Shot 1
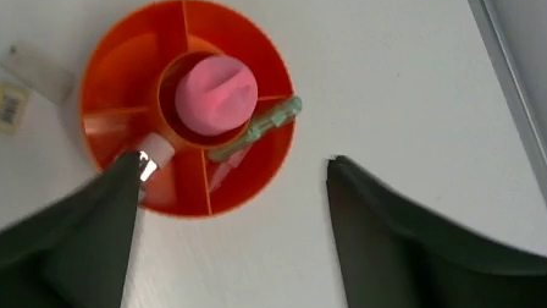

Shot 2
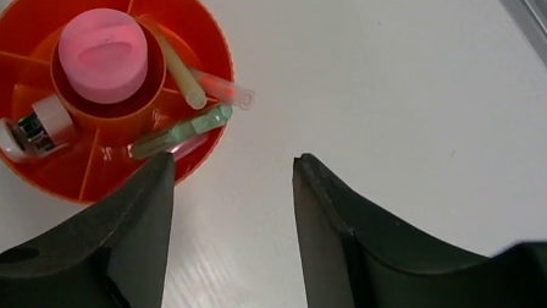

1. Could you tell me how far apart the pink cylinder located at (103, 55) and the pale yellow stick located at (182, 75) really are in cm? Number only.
6.8
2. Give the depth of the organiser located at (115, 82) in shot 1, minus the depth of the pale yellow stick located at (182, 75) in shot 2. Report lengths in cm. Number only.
8.6
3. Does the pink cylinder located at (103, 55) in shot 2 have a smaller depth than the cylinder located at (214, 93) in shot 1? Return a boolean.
True
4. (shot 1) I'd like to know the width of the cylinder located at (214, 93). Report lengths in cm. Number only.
5.1
